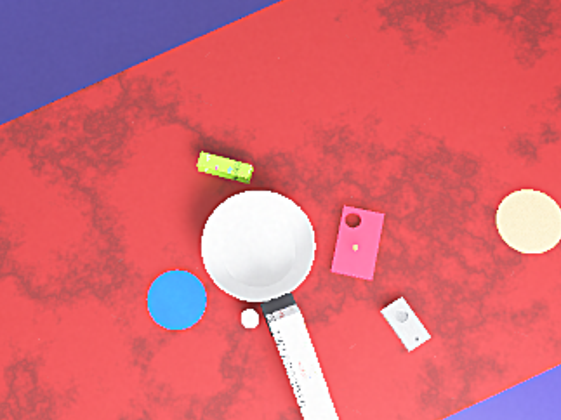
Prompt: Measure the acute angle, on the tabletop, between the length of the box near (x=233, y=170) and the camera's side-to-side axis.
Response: 16 deg.

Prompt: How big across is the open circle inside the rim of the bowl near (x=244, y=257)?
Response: 17.2 cm.

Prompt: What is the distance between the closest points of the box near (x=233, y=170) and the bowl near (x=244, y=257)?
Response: 3.3 cm.

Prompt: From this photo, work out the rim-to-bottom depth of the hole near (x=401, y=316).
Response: 0.9 cm.

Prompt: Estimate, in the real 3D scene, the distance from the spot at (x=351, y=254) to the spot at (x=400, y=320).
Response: 12.6 cm.

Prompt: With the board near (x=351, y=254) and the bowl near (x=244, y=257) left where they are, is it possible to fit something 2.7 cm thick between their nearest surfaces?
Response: Yes.

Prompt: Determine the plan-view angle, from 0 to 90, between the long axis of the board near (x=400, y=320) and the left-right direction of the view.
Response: 56 deg.

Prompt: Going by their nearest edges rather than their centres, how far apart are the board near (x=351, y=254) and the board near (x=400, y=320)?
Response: 4.7 cm.

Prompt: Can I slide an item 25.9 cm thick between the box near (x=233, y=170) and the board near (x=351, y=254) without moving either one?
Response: No.

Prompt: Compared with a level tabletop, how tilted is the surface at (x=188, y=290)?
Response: 0 deg.

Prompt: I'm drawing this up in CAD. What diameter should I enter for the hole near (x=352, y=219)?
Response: 2.7 cm.

